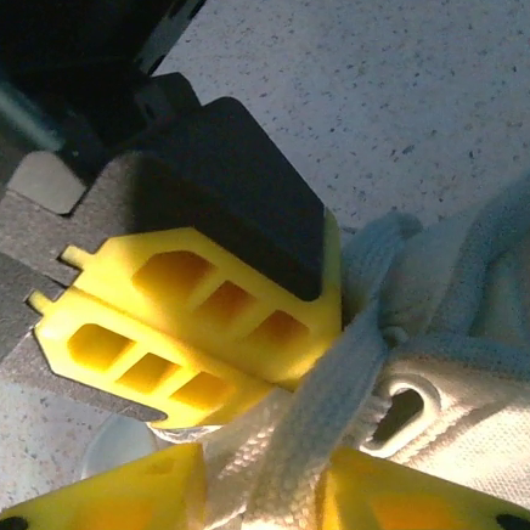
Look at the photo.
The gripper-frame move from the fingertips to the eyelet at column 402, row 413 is 3.1 centimeters right, 0.4 centimeters up and 1.1 centimeters forward.
